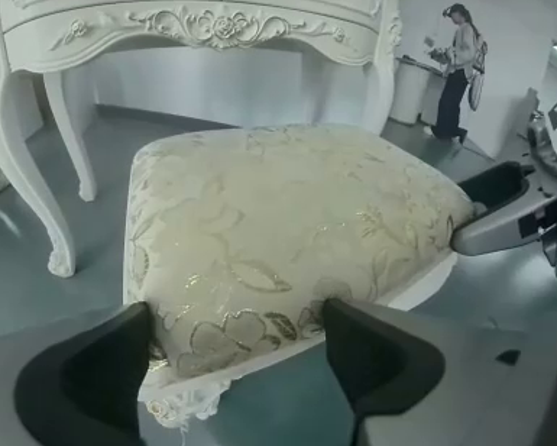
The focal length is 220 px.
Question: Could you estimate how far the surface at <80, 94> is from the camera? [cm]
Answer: Roughly 96.9 cm

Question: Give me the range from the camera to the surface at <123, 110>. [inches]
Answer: Roughly 47.9 in

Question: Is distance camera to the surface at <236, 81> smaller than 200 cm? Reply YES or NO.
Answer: YES

